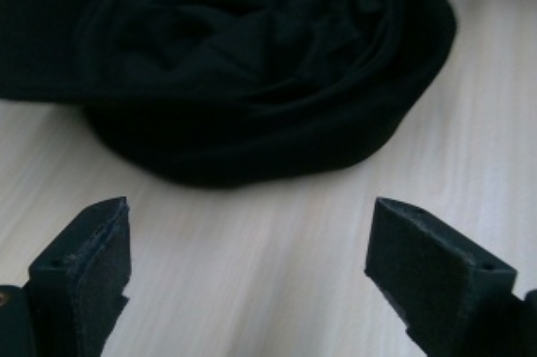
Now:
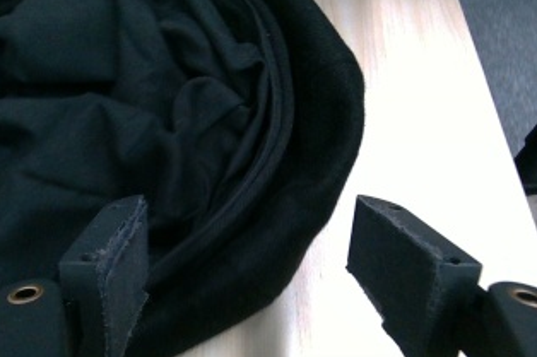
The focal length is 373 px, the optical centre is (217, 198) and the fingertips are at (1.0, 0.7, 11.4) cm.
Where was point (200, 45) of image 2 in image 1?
out of view
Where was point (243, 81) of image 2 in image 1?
[368, 20]
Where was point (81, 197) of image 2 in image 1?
[239, 70]
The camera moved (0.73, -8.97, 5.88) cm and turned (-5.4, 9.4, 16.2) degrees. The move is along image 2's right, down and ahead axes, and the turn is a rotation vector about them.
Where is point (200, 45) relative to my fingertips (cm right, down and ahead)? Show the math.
Same point in image 1: out of view, so can't triangulate
Estimated depth ≈ 17.8 cm
Right of the camera = (x - centre x) · depth / focal length = (200 - 217) · 17.8 / 373 = -0.8 cm
Down from the camera = (y - centre y) · depth / focal length = (45 - 198) · 17.8 / 373 = -7.3 cm
Offset = (right, down, depth) - fingertips = (-0.8, -7.3, 17.8) - (1.0, 0.7, 11.4) = (-1.8, -8.0, 6.4) cm
Between the fingers? no
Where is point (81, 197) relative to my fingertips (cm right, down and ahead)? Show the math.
Same point in image 1: (239, 70)
Lens distortion: small
With the camera's turn undone = (239, 70) rotated by (5.4, -9.4, -16.2) degrees = (134, 36)
Shift in y = 36 - 197 = -161 px
Pixels from centre = 36 - 198 = -162 px
Depth = (focal length · move down - pixels from centre · move ahead) / shift = (373 · (-8.97) - (-162) · 5.88) / (-161) = (-3345.81 - (-952.56)) / (-161) = -2393.25 / (-161) = 14.9 cm
Right of the camera = (x - centre x) · depth / focal length = (81 - 217) · 14.9 / 373 = -5.4 cm
Down from the camera = (y - centre y) · depth / focal length = (197 - 198) · 14.9 / 373 = 0.0 cm
Offset = (right, down, depth) - fingertips = (-5.4, 0.0, 14.9) - (1.0, 0.7, 11.4) = (-6.4, -0.7, 3.5) cm
Between the fingers? no
